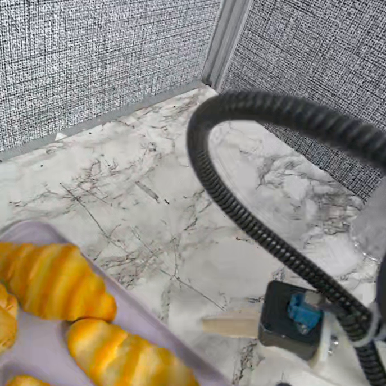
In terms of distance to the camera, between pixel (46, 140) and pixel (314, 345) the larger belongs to pixel (46, 140).
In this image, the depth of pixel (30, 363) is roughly 13.1 in.
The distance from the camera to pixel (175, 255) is 18.6 in.
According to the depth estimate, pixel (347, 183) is 29.2 in from the camera.
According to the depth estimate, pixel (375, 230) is 22.1 in from the camera.
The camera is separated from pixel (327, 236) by 22.8 in.
